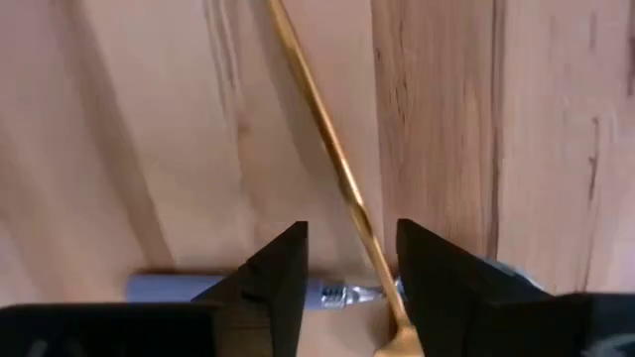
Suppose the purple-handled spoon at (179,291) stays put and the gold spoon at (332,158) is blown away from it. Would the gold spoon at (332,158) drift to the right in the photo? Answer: yes
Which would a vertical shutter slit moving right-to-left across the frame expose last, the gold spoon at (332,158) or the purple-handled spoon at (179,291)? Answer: the purple-handled spoon
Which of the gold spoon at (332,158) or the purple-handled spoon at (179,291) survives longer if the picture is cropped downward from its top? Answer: the purple-handled spoon
